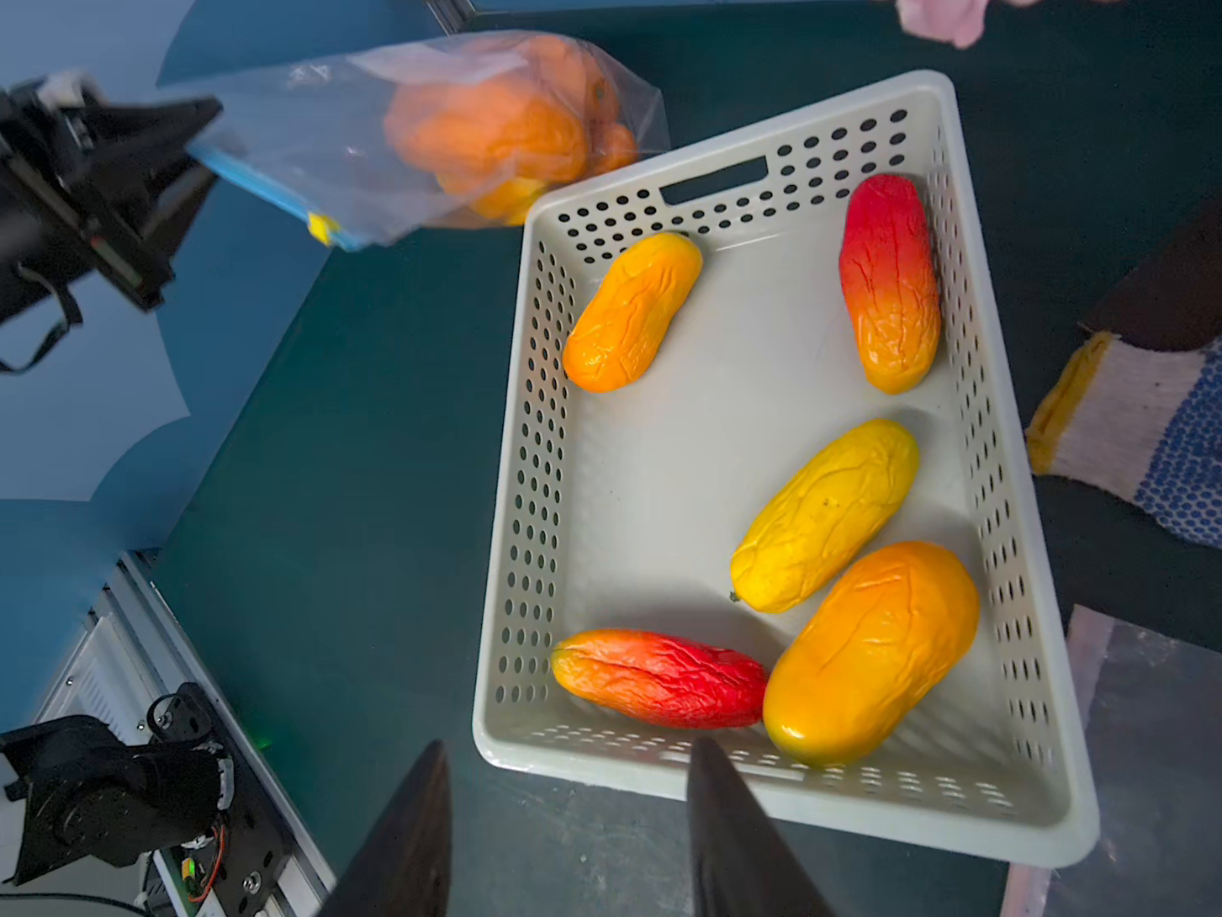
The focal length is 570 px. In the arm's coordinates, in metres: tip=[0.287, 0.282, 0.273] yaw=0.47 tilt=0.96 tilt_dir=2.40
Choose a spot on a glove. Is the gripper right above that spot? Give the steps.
Glove: pixel (1220, 434)
Going straight down, the gripper lands at: (767, 742)
Offset right in the picture ≈ 0.211 m
Offset up in the picture ≈ 0.122 m
Picture right, in the arm's axes = (cos(yaw), sin(yaw)) = (cos(0.47), sin(0.47)) = (0.892, 0.453)
Picture up, in the arm's axes = (-sin(yaw), cos(yaw)) = (-0.453, 0.892)
Move = offset right × picture right + offset up × picture up = 0.211 × (0.892, 0.453) + 0.122 × (-0.453, 0.892) = (0.133, 0.204) m
Goal = tip + move = (0.287, 0.282) + (0.133, 0.204) = (0.420, 0.486) m
Length of the move = √(0.133² + 0.204²) = 0.244 m
Lined up (within 0.02 m)? 0.244 ≥ 0.02, so no
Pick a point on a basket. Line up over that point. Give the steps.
Basket: pixel (642, 473)
Going straight down, the gripper lands at: (767, 742)
Offset right in the picture ≈ -0.063 m
Offset up in the picture ≈ 0.155 m
Picture right, in the arm's axes = (cos(yaw), sin(yaw)) = (cos(0.47), sin(0.47)) = (0.892, 0.453)
Picture up, in the arm's axes = (-sin(yaw), cos(yaw)) = (-0.453, 0.892)
Move = offset right × picture right + offset up × picture up = -0.063 × (0.892, 0.453) + 0.155 × (-0.453, 0.892) = (-0.126, 0.110) m
Goal = tip + move = (0.287, 0.282) + (-0.126, 0.110) = (0.161, 0.392) m
Length of the move = √((-0.126)² + 0.110²) = 0.167 m
Lined up before the move (within 0.02 m)? 0.167 ≥ 0.02, so no
